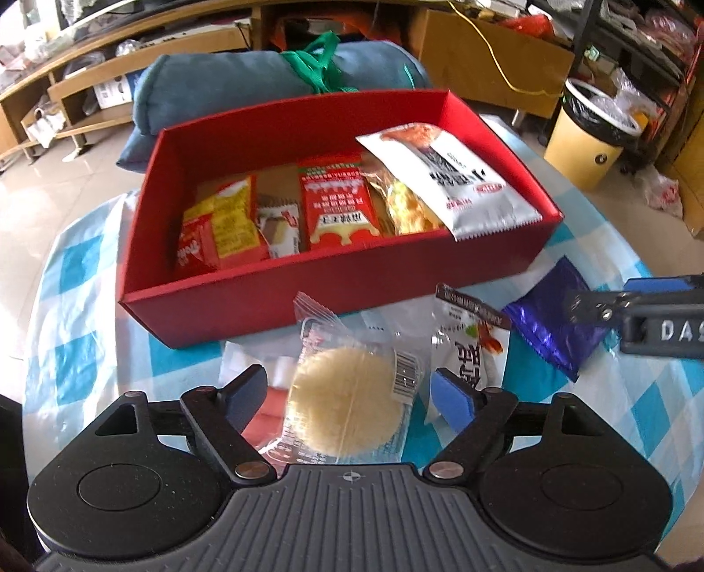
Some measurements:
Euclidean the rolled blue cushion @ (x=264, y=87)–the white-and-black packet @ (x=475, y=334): 307 millimeters
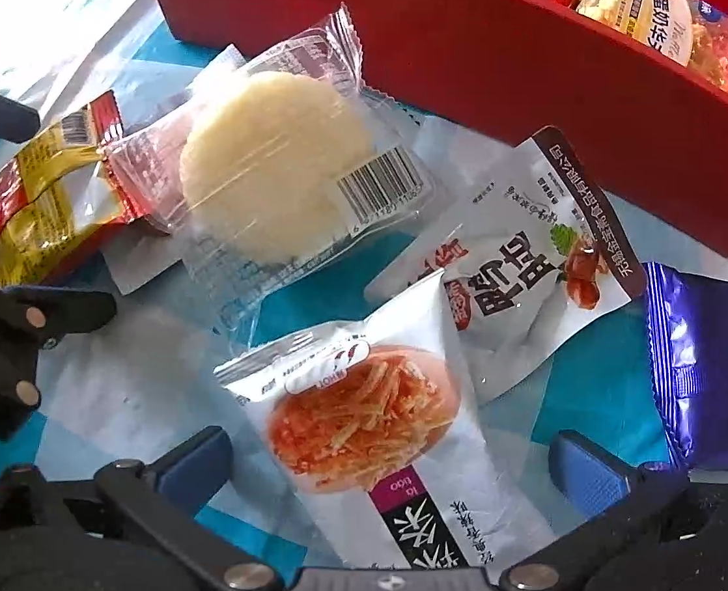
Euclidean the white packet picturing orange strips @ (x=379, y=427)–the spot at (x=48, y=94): 238 millimeters
